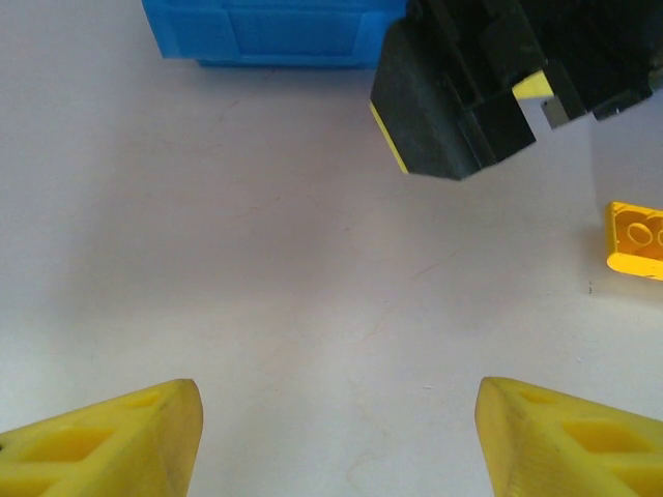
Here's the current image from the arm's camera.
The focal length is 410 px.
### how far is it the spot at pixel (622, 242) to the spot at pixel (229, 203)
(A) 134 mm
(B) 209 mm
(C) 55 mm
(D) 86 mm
(B)

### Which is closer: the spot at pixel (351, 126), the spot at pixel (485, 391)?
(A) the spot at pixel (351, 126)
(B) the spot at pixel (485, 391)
(B)

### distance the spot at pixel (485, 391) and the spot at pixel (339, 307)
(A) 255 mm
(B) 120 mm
(B)

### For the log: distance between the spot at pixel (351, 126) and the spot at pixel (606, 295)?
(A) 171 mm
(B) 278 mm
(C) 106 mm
(A)

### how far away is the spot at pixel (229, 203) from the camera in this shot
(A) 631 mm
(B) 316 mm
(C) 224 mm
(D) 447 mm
(C)

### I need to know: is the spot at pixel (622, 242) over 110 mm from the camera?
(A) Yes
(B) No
(A)

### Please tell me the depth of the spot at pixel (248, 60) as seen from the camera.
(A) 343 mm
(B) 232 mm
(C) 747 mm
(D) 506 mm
(B)

